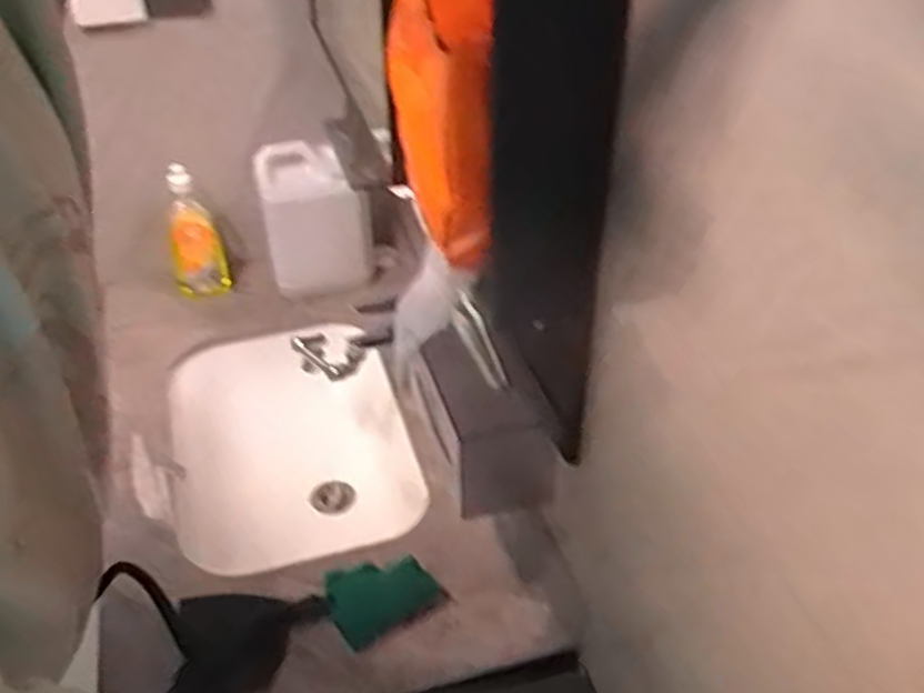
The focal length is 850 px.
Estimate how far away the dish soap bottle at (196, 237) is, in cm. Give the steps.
Opposite edges: (176, 162), (207, 296)
True size ≈ 20.3 cm
Size in the image = √((207 − 176)² + (296 − 162)²) = 138 px
Distance from the camera = focal length × true size / size in the image = 850 × 20.3 / 138 = 125.0 cm
